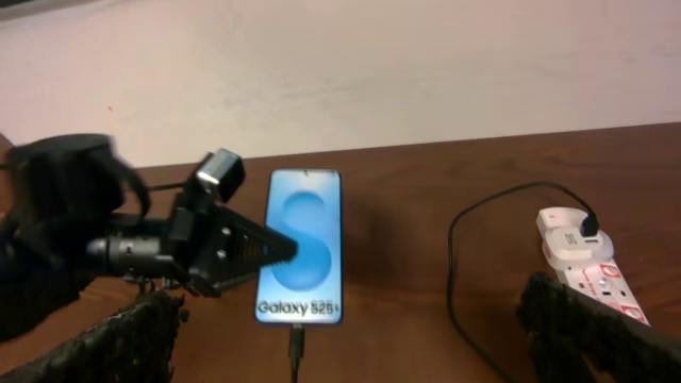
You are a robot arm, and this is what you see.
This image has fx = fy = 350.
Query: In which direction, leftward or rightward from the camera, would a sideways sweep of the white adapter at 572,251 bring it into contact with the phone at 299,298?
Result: Leftward
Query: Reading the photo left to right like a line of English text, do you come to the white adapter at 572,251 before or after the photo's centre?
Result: After
